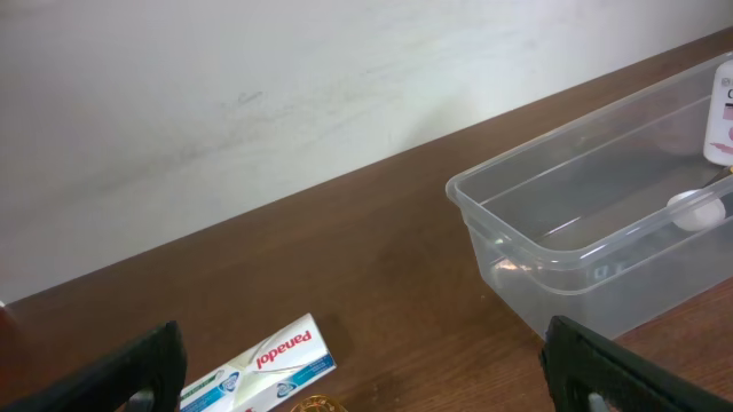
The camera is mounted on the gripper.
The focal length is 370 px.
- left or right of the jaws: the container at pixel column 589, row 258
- right
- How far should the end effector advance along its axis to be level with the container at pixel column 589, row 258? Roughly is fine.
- 4 in
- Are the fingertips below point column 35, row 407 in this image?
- no
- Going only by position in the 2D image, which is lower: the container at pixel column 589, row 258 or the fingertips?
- the fingertips
